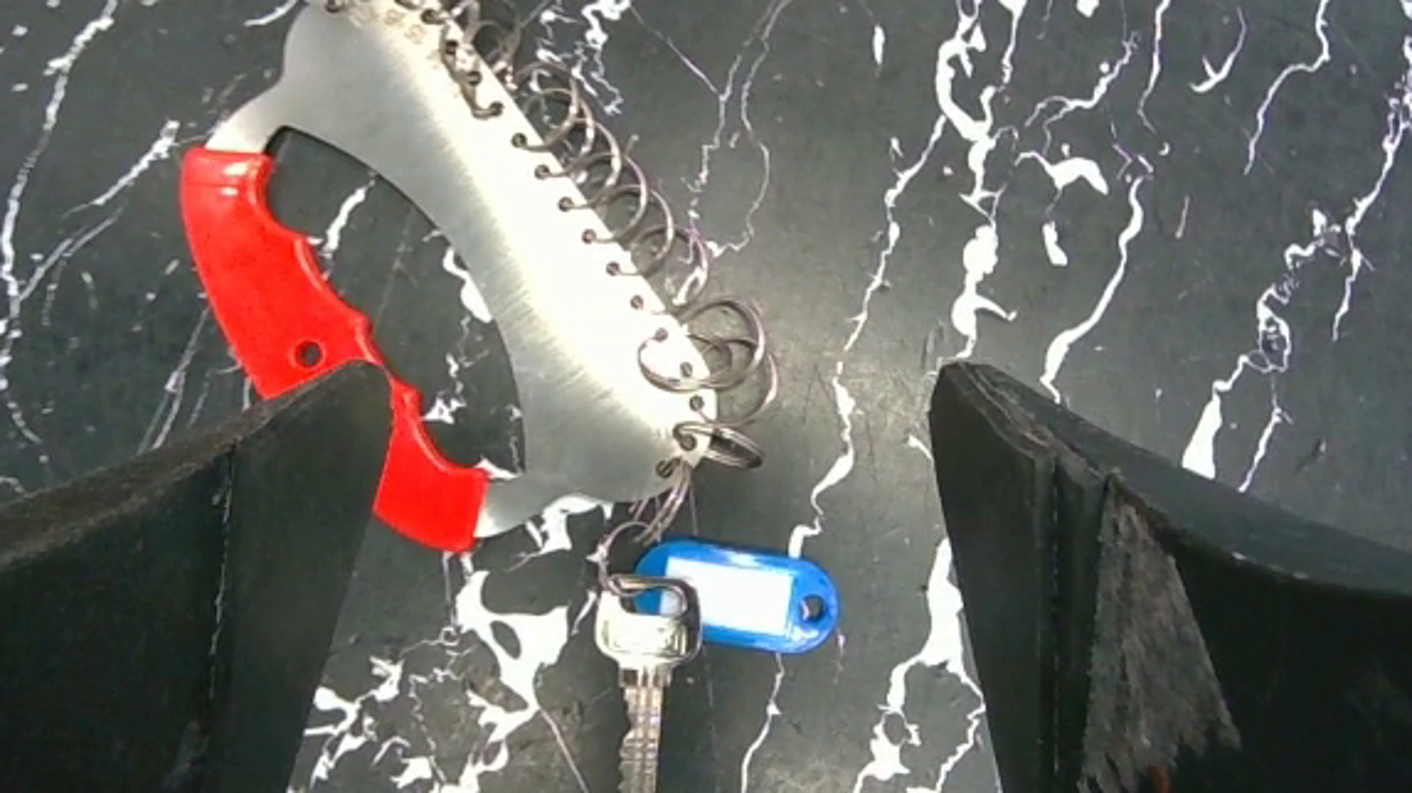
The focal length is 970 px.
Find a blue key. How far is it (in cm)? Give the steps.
Position in the image: (762, 599)
Edges: (729, 642), (745, 550)
Span in the image = sqrt((745 - 729)**2 + (642 - 550)**2) = 93 px
True span ~ 2.2 cm
Distance = focal length * true span / span in the image = 970 * 2.2 / 93 = 22.9 cm
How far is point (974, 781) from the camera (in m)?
0.227
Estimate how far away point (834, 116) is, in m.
0.250
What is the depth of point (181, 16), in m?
0.244
